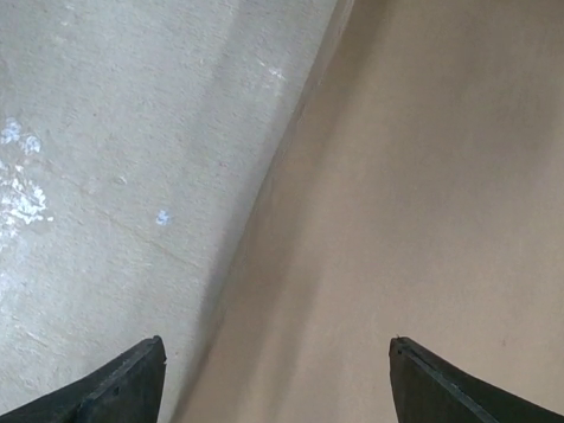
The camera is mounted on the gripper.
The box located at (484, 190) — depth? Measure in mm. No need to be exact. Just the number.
203

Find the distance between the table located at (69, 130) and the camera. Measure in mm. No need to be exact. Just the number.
180

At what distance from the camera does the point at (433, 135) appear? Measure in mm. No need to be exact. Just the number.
199

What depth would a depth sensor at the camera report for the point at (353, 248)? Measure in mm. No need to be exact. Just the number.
196

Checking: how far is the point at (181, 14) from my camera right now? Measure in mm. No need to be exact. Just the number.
185

